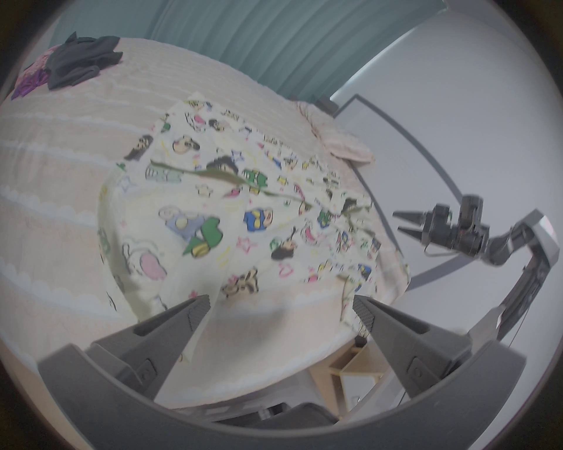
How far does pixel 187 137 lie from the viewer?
0.196m

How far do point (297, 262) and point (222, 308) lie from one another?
111 mm

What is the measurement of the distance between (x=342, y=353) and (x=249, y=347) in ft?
3.326

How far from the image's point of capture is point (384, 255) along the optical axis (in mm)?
545

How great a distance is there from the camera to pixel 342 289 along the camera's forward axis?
0.836ft

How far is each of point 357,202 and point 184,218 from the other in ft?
1.254

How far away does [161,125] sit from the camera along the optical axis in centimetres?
17.4

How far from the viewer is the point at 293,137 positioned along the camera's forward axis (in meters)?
0.517

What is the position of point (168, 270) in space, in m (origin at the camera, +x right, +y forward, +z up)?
(-0.096, 0.108, -0.039)

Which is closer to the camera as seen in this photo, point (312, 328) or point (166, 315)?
point (166, 315)

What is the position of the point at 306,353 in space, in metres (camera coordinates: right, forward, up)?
(0.034, 0.158, -0.166)

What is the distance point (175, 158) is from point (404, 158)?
3.576 ft

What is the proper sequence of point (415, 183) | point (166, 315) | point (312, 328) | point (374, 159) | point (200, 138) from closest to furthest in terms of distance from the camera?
point (166, 315) → point (312, 328) → point (200, 138) → point (415, 183) → point (374, 159)

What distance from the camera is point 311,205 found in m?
0.319

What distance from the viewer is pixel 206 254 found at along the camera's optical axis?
135mm

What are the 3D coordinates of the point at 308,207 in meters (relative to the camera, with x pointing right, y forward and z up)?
(0.058, 0.307, 0.037)

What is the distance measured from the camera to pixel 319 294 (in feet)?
0.714

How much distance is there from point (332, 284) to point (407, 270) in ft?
2.219

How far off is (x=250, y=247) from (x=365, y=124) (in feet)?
4.207

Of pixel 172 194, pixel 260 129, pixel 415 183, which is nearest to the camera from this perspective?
pixel 172 194

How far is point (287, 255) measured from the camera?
0.655ft

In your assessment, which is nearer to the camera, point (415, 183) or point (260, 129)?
point (260, 129)

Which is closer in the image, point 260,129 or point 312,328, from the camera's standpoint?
point 312,328
